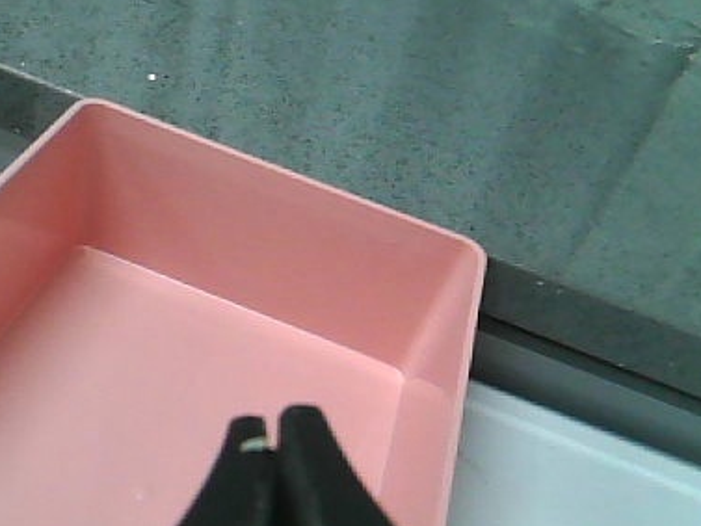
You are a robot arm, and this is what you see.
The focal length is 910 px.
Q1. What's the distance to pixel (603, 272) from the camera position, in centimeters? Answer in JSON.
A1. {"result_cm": 53.7}

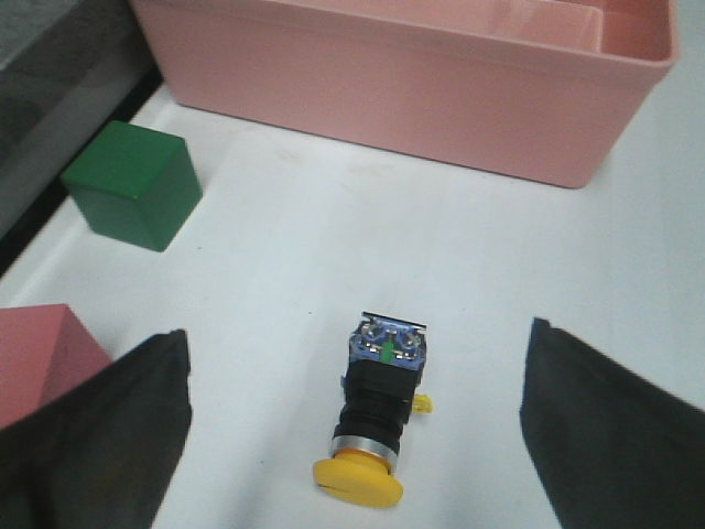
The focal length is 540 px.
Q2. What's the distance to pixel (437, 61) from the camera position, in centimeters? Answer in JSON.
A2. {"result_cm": 29.1}

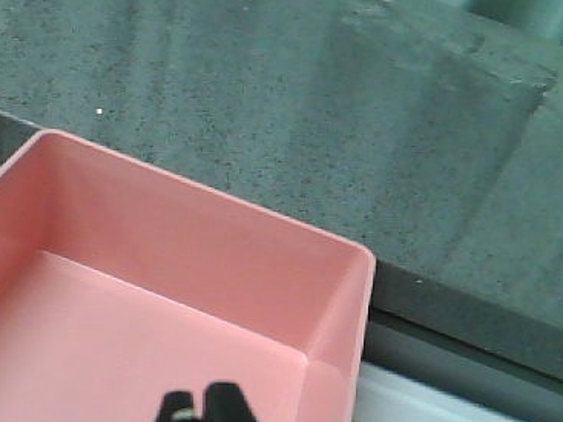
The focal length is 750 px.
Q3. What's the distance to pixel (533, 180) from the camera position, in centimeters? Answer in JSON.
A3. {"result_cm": 69.3}

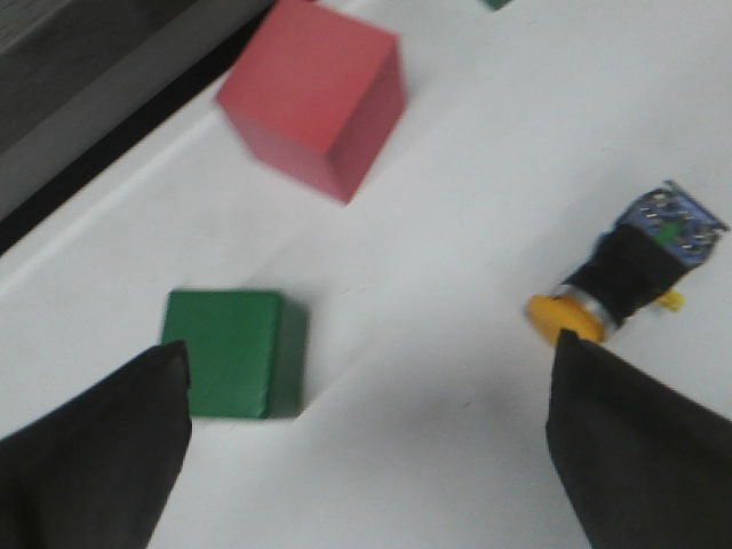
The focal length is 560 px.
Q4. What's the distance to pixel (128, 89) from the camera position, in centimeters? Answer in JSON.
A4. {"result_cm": 28.9}

